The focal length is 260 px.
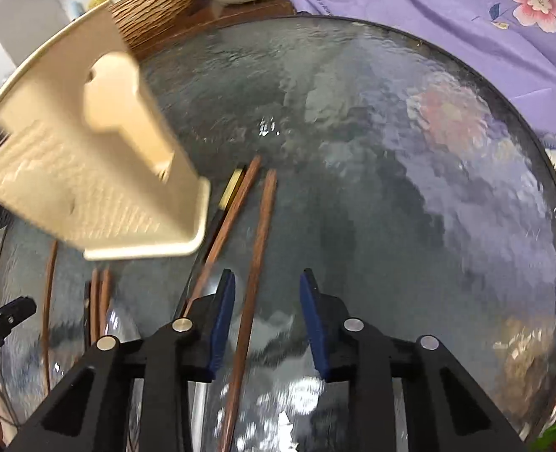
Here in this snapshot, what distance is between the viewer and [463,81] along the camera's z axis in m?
0.21

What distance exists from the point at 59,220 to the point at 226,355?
14.8 centimetres

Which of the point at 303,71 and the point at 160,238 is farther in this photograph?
the point at 303,71

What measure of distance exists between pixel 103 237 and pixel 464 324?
0.840 feet

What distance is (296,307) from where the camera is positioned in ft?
0.49

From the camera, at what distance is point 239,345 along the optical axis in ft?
0.47

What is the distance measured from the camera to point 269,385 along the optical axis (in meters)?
0.13

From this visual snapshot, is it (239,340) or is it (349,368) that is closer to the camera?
(349,368)

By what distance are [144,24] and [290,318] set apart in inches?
27.16

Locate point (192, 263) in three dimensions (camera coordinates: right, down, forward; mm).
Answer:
(-60, 27, 176)

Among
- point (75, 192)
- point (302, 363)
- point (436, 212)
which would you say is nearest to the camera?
point (75, 192)

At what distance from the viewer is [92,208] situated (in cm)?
12.3

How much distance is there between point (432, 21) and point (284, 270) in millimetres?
540

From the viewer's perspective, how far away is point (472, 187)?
15.7cm

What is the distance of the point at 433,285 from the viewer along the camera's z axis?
0.449 ft

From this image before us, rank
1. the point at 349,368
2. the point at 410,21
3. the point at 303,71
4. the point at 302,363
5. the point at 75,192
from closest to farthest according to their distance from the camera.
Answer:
the point at 349,368, the point at 75,192, the point at 302,363, the point at 303,71, the point at 410,21

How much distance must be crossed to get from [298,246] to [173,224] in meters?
0.08

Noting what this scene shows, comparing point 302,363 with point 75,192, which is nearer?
point 75,192

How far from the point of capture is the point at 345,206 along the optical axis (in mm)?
173

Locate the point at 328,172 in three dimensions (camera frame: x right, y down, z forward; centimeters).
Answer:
(3.8, -3.9, 18.8)

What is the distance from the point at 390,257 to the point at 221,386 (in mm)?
132

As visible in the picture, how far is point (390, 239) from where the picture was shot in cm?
15.6

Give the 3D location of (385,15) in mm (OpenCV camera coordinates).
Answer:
(228, -421, 360)
